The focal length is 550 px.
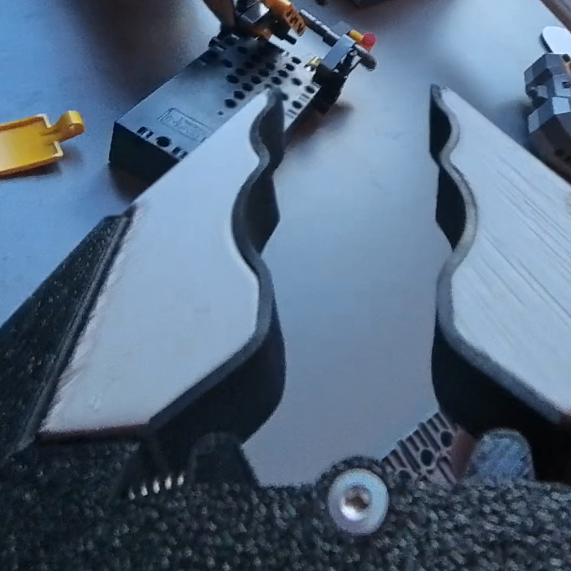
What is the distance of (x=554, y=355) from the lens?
0.230ft

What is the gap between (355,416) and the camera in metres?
0.22

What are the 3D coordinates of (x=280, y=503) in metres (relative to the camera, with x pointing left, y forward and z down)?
(0.000, 0.059, 0.019)

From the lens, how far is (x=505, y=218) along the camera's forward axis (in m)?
0.09

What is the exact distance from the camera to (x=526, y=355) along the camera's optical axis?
2.78 inches

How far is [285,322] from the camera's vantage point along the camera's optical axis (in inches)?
9.04

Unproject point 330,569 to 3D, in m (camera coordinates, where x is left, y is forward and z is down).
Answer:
(-0.005, 0.054, 0.023)

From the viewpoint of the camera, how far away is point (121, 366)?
7.6 cm

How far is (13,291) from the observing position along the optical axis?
0.675 feet

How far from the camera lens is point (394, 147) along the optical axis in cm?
30.3

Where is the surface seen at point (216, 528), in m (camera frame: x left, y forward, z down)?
(0.005, 0.058, 0.020)

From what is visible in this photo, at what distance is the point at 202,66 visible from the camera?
25.2 centimetres
